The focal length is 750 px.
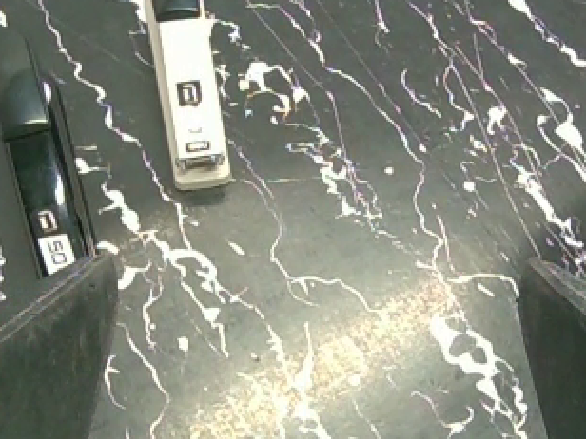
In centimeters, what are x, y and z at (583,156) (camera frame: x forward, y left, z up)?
(45.7, -18.2, 3.9)

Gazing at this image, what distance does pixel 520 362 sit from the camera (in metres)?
0.402

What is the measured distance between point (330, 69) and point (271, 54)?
3.9 centimetres

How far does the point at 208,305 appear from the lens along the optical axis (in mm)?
402

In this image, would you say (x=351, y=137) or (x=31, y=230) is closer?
(x=31, y=230)

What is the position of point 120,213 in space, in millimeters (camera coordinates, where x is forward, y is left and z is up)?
(419, 95, 3)

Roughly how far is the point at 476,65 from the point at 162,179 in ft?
0.705

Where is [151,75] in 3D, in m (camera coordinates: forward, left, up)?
(0.457, 0.086, 0.089)

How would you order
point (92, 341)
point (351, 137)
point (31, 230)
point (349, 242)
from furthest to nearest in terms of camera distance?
point (351, 137)
point (349, 242)
point (31, 230)
point (92, 341)

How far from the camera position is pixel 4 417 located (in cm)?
10.1

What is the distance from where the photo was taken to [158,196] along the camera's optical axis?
42.5 cm

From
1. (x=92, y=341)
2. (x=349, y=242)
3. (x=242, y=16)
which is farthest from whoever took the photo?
(x=242, y=16)

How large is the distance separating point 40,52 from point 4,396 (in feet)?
1.297

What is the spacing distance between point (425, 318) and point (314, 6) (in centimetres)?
21.8

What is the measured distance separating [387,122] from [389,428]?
7.16 inches

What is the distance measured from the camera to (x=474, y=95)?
1.539 feet

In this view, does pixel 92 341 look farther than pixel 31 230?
No

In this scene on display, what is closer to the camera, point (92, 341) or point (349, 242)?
point (92, 341)

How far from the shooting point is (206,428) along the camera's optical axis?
377 millimetres

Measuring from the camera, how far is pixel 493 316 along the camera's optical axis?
41.1 cm

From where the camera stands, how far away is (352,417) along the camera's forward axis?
1.260 ft

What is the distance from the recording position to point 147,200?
423 millimetres

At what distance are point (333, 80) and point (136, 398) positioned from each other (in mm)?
222
